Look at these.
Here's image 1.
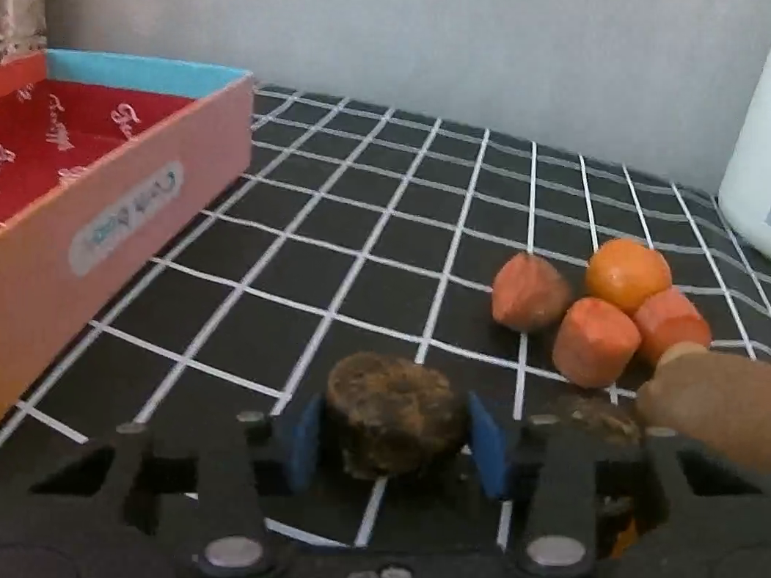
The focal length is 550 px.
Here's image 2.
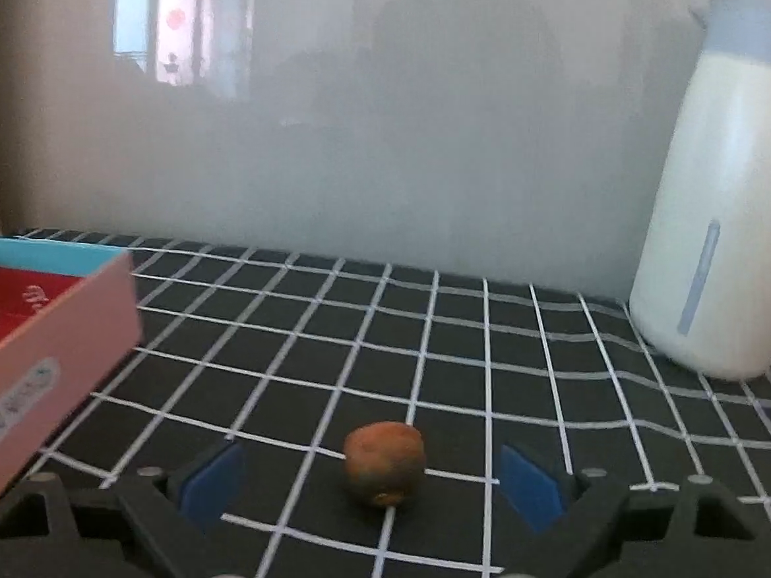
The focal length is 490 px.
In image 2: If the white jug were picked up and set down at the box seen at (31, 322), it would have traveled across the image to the left.
